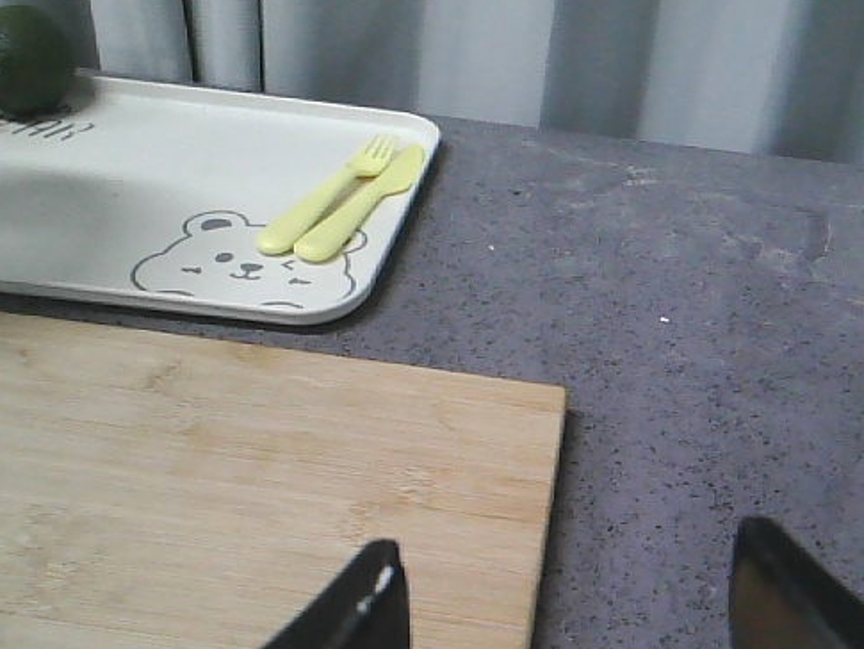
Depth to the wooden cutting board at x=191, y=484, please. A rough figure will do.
333 mm
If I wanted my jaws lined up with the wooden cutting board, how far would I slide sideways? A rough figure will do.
Left by 143 mm
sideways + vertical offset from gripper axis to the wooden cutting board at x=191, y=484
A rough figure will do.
Left by 143 mm; down by 91 mm
